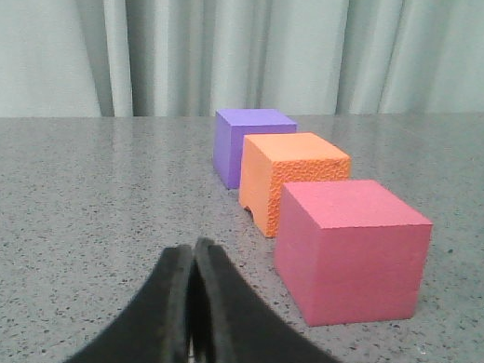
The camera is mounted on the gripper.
Set the gripper width for the pink-red cube @ (353, 244): how wide is it?
a: 14.2 centimetres
b: 8.5 centimetres
c: 23.7 centimetres
d: 5.1 centimetres
b

Give me the range from the camera to the purple cube @ (235, 123).
a: 9.0 centimetres
b: 84.7 centimetres
c: 19.1 centimetres
d: 40.2 centimetres
d

Which of the two, the orange cube @ (276, 158) or the pink-red cube @ (353, 244), is further from the camera?
a: the orange cube
b: the pink-red cube
a

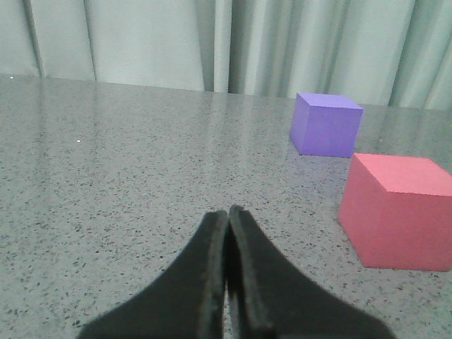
Set the gripper width for the purple cube: how wide is it?
a: 8.0 centimetres
b: 3.8 centimetres
a

Give me the range from the camera to the purple cube.
a: 38.6 centimetres
b: 18.9 centimetres
a

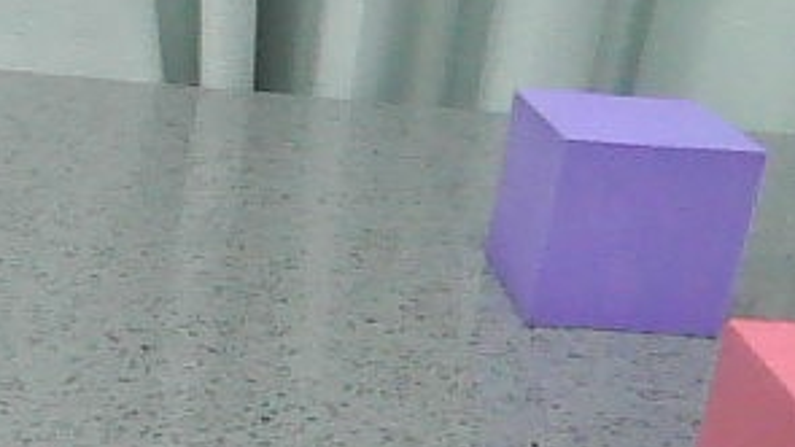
Give me the range from the camera to the purple cube.
a: 38.7 centimetres
b: 74.9 centimetres
a

